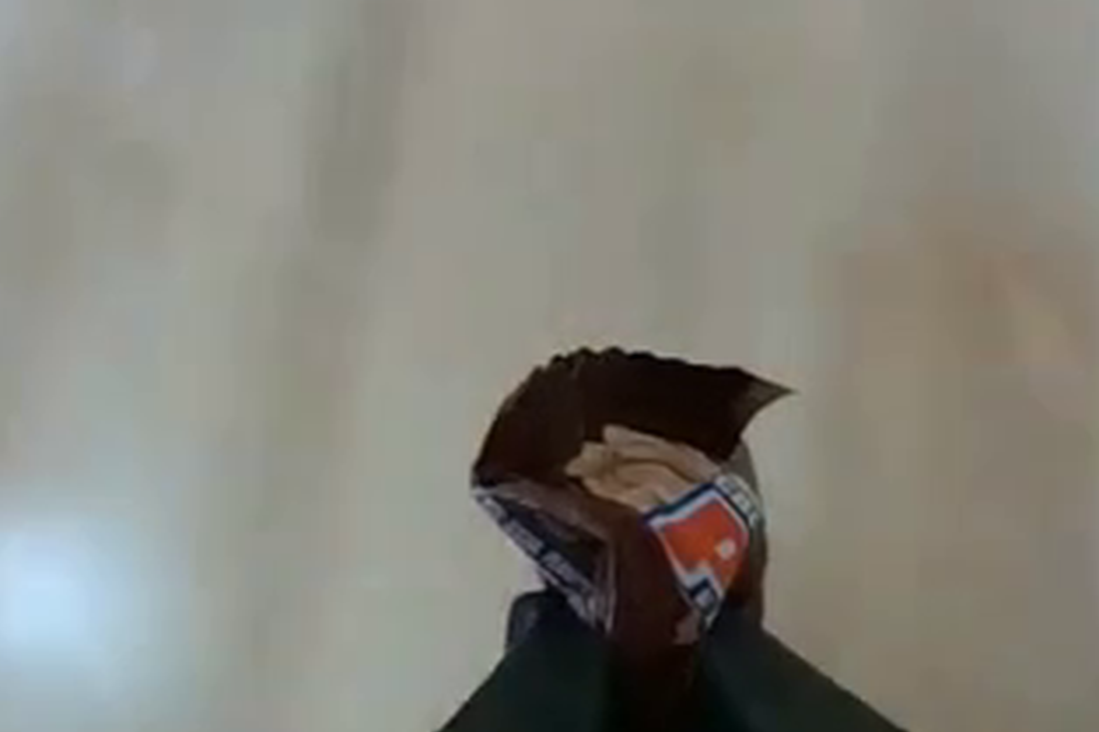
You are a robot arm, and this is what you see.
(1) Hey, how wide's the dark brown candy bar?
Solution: 0.027m.
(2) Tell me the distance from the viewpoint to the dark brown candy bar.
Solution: 0.105m.
